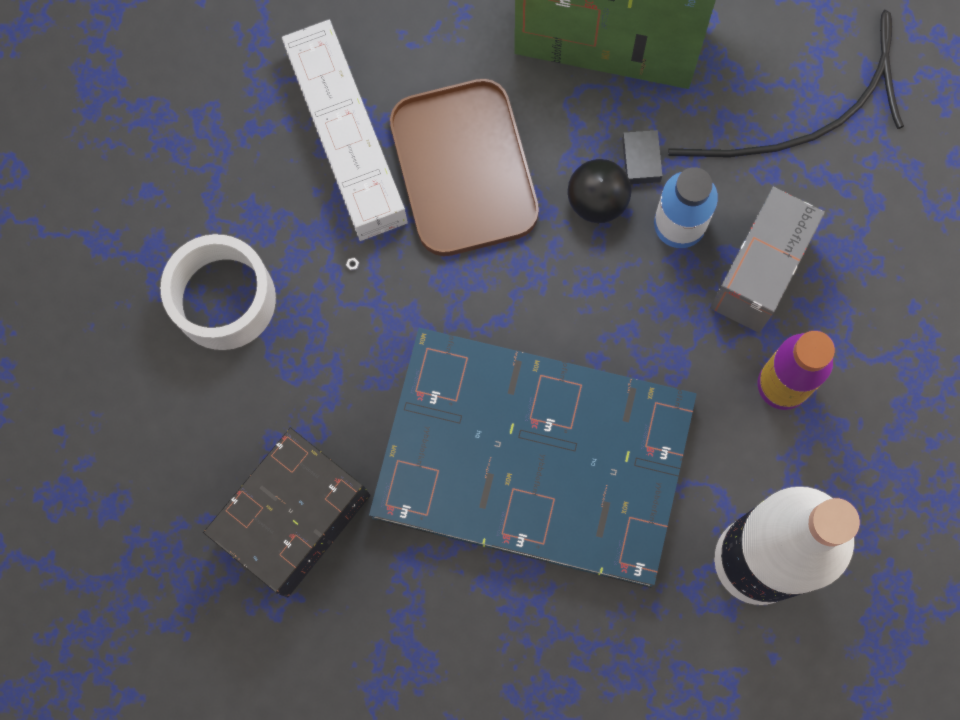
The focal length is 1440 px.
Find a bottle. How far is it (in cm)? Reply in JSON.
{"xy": [796, 370], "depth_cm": 116.0}
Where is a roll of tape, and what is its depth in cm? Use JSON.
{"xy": [196, 260], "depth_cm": 128.6}
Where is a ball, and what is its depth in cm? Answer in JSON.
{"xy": [599, 191], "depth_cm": 125.7}
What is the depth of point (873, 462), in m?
1.25
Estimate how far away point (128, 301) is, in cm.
130.1
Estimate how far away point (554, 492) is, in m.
1.23
